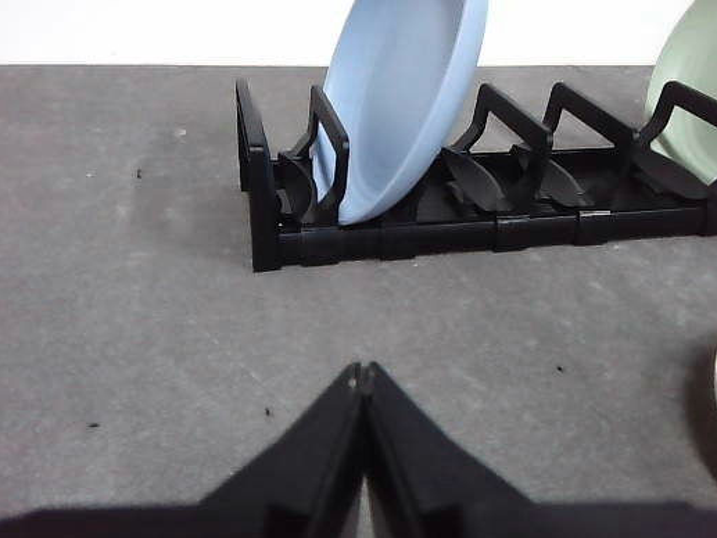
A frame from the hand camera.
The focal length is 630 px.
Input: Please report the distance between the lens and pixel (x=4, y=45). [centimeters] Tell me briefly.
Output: The camera is separated from pixel (x=4, y=45) by 66.5 cm.
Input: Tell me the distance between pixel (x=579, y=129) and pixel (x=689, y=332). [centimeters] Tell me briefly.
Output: Taking depth into account, pixel (x=579, y=129) and pixel (x=689, y=332) are 31.1 cm apart.
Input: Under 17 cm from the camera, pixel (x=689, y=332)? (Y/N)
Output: N
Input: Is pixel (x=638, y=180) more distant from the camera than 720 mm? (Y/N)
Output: N
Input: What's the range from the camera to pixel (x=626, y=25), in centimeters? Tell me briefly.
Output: Pixel (x=626, y=25) appears at a camera distance of 78.0 cm.
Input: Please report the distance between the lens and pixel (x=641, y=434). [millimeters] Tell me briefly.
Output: The camera is separated from pixel (x=641, y=434) by 286 mm.
